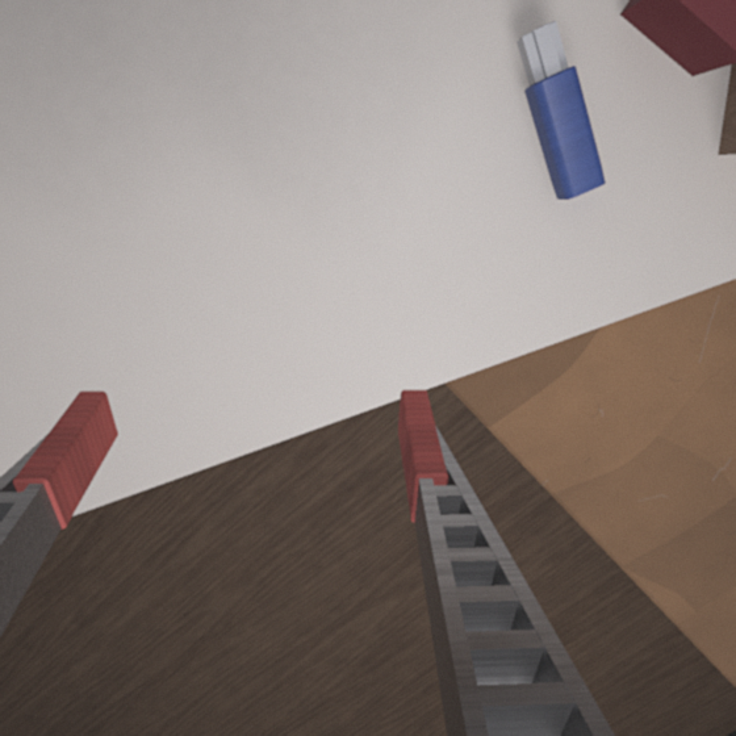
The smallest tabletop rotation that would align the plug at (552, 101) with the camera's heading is 22°.
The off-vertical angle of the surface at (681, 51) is 0°.
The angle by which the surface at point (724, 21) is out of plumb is 90°.
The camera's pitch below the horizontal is 70°.
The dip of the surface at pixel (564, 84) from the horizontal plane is 0°.
